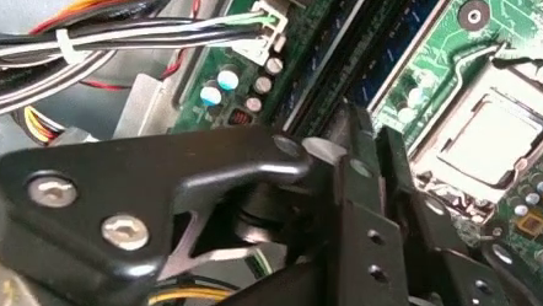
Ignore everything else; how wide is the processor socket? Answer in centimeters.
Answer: 5.9 cm
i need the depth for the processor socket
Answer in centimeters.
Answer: 20.4 cm
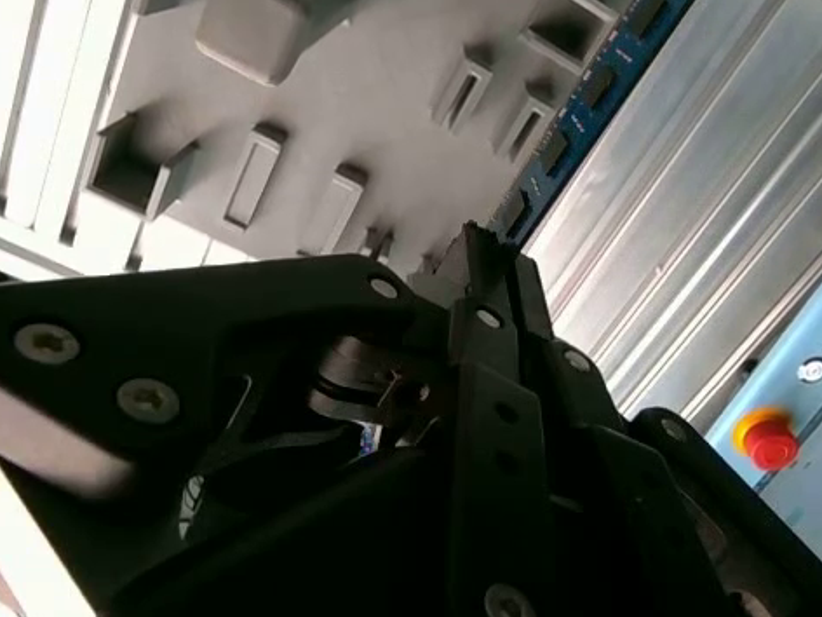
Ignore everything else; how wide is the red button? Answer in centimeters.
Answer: 2.7 cm
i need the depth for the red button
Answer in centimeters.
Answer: 39.8 cm
